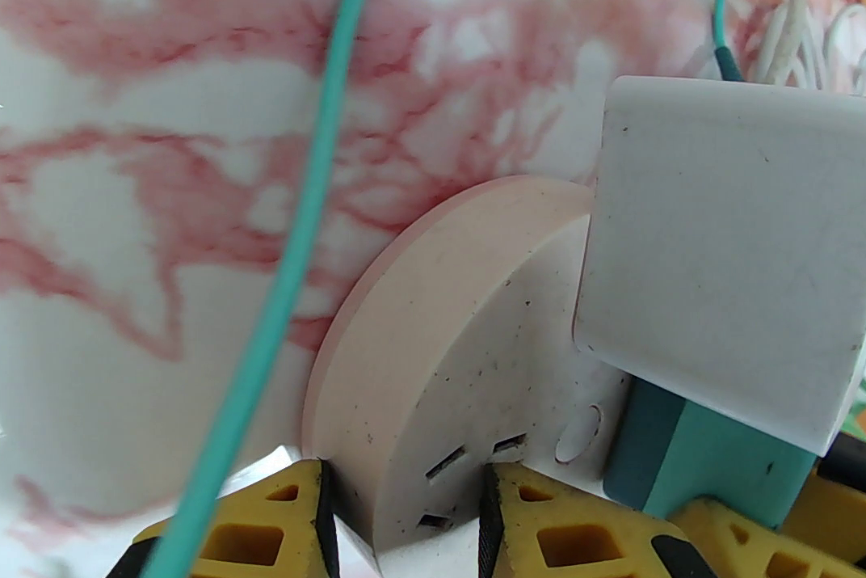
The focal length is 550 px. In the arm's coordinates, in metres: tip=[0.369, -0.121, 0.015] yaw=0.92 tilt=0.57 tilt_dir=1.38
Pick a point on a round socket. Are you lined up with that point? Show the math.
Round socket: pixel (453, 318)
Where the gripper would land: (377, 468)
Gap right in the picture: about 0.007 m
Gap up in the picture: about 0.033 m
Picture right, in the arm's axes = (cos(yaw), sin(yaw)) = (cos(0.92), sin(0.92)) = (0.606, 0.796)
Picture up, in the arm's axes = (-sin(yaw), cos(yaw)) = (-0.796, 0.606)
Move = gap right * picture right + gap up * picture up = 0.007 * (0.606, 0.796) + 0.033 * (-0.796, 0.606) = (-0.022, 0.026) m
New position = tip + move = (0.369, -0.121) + (-0.022, 0.026) = (0.347, -0.095) m
Length of the move = sqrt((-0.022)^2 + 0.026^2) = 0.034 m
Lined up (within 0.02 m)? 0.034 >= 0.02, so no
